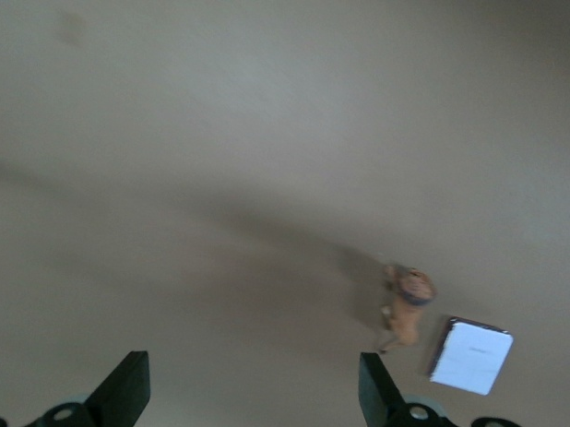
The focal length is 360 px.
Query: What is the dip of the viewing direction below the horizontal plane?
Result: 79 deg
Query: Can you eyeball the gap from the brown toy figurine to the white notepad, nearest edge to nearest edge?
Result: 49 mm
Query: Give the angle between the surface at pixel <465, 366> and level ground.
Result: 3 deg
